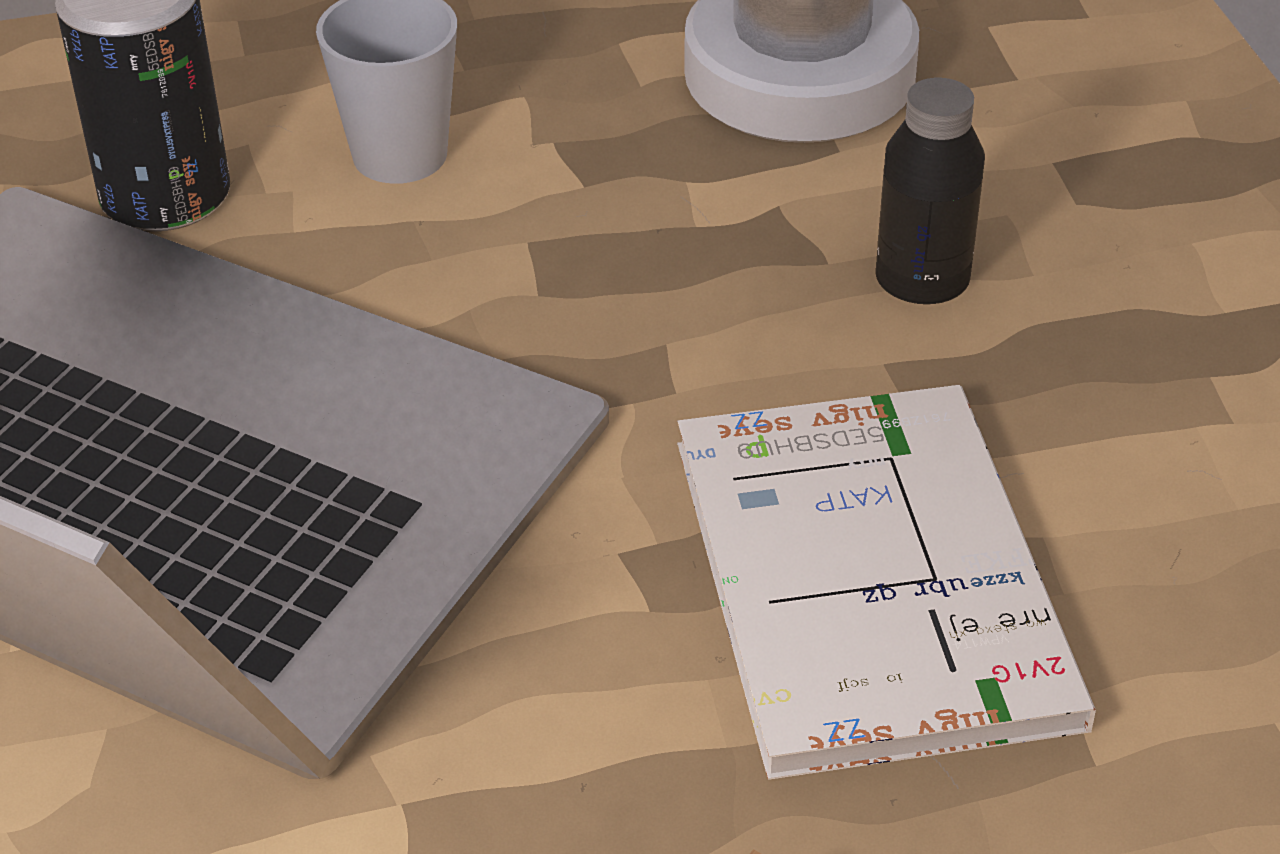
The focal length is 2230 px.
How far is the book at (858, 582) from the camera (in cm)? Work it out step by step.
Physical size ≈ 13.2 cm
Opposite edges: (725, 619), (1024, 538)
Apparent size = √((1024 − 725)² + (619 − 538)²) = 310 px
Distance = focal length × physical size / apparent size = 2230 × 13.2 / 310 = 95.0 cm
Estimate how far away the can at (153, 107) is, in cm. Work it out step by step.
Physical size ≈ 6.4 cm
Opposite edges: (81, 120), (215, 97)
Apparent size = √((215 − 81)² + (120 − 97)²) = 136 px
Distance = focal length × physical size / apparent size = 2230 × 6.4 / 136 = 104.9 cm
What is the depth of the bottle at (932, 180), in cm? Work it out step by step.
Physical size ≈ 11.0 cm
Opposite edges: (921, 303), (942, 78)
Apparent size = √((942 − 921)² + (303 − 78)²) = 226 px
Distance = focal length × physical size / apparent size = 2230 × 11.0 / 226 = 108.5 cm
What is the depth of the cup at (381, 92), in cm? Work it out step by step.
Physical size ≈ 5.8 cm
Opposite edges: (333, 92), (451, 92)
Apparent size = 451 − 333 = 118 px
Distance = focal length × physical size / apparent size = 2230 × 5.8 / 118 = 109.6 cm
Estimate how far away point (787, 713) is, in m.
0.861
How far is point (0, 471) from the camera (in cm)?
96.5
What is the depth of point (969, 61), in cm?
120.6
